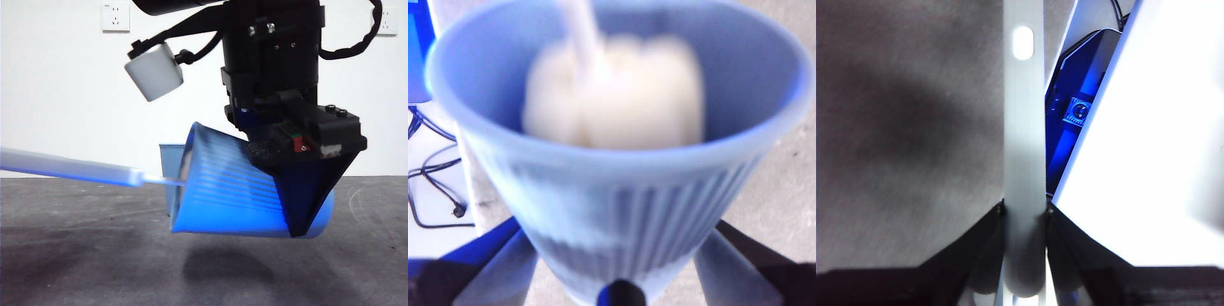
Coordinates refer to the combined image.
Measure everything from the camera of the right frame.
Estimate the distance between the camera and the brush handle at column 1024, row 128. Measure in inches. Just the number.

4.5

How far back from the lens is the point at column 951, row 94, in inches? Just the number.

8.6

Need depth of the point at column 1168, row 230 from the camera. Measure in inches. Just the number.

9.3

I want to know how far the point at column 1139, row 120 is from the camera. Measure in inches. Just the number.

8.9

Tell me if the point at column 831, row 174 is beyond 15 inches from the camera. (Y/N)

N

